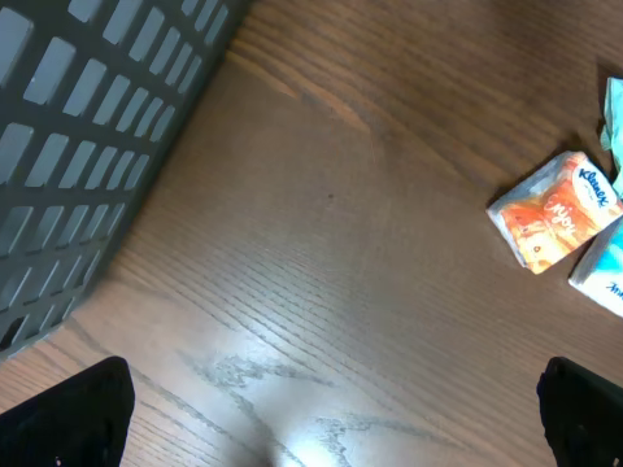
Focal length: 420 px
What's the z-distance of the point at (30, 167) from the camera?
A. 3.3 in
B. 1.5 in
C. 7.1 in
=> C.
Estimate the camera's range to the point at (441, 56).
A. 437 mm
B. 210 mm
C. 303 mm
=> C.
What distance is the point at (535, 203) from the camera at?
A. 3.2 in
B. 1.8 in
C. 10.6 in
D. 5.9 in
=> C.
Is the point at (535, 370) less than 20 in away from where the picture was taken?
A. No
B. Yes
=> B.
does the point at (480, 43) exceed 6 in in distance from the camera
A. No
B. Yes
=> B.
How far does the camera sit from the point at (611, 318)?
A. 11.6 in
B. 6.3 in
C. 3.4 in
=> A.
